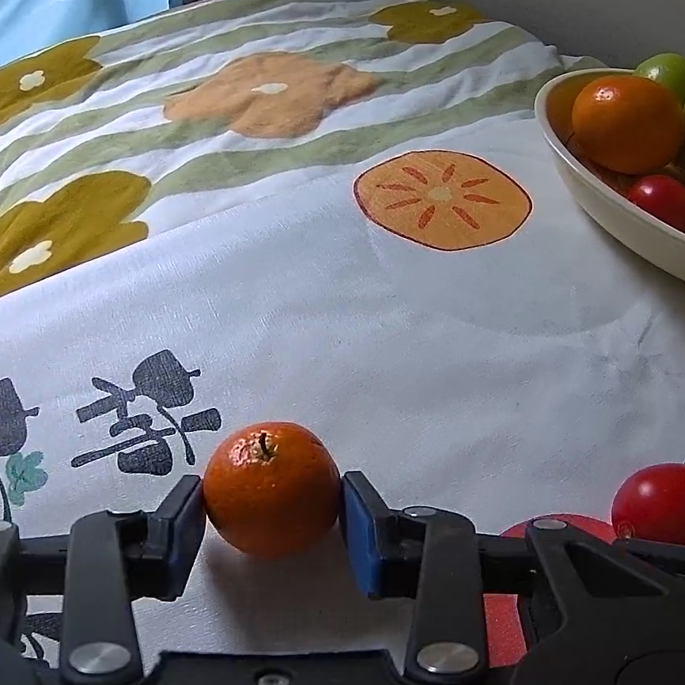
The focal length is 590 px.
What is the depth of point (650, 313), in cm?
20.4
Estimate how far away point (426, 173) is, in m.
0.279
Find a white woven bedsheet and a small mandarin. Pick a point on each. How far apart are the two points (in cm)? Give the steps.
White woven bedsheet: pixel (363, 344), depth: about 21.1 cm
Small mandarin: pixel (270, 486), depth: about 13.6 cm
Offset across the image: about 4.8 cm
Depth offset = 21.1 - 13.6 = 7.5 cm
Distance = sqrt(offset across the image^2 + depth offset^2) = sqrt(4.8^2 + 7.5^2) = 8.9 cm
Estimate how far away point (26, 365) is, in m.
0.222
